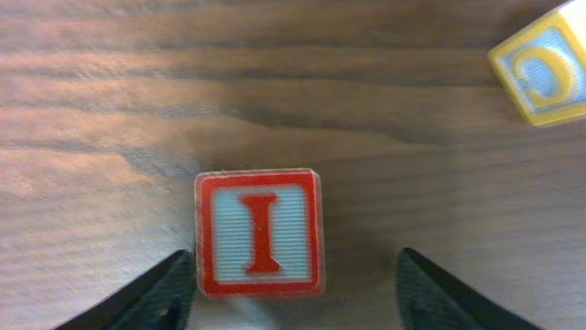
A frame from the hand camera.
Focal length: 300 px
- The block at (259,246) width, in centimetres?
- roughly 3.0 centimetres
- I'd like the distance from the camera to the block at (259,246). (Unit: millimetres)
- Depth: 72 millimetres.
